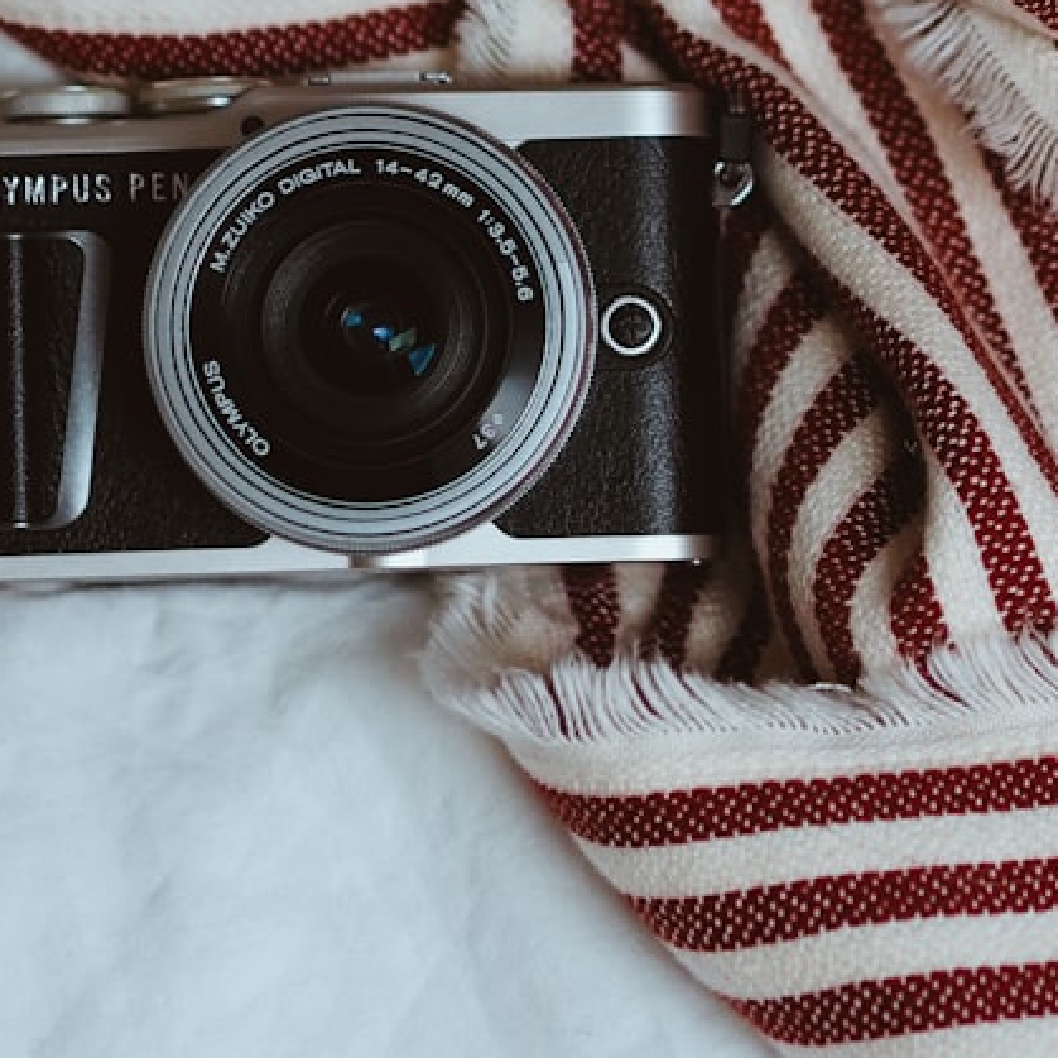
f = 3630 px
The physical width of the camera lens at x=367, y=329 comes out to 5.9 cm.
Going straight from the camera lens at x=367, y=329 to the black and silver camera at x=289, y=332 covers 1.1 cm.
